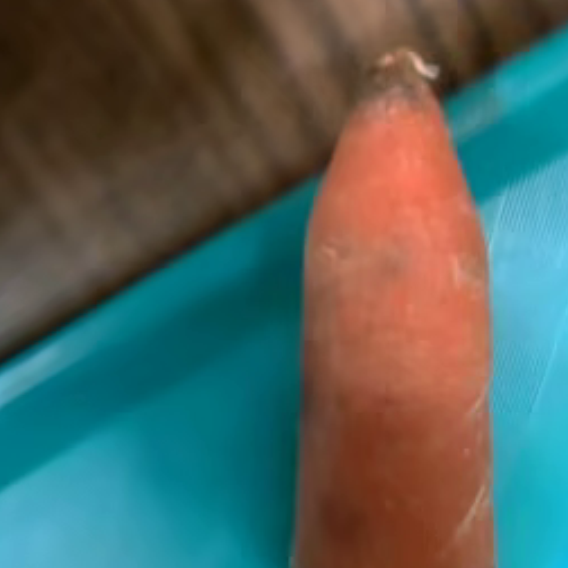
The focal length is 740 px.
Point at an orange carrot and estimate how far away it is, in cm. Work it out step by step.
Pixel: (393, 564)
Endpoints: (302, 419), (487, 425)
Size in pixels = √((487 − 302)² + (425 − 419)²) = 185 px
Physical size ≈ 1.7 cm
Depth = focal length × physical size ÷ size in pixels = 740 × 1.7 ÷ 185 = 6.8 cm
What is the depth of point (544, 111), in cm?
8.3
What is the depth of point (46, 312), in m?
0.088
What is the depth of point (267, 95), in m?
0.083
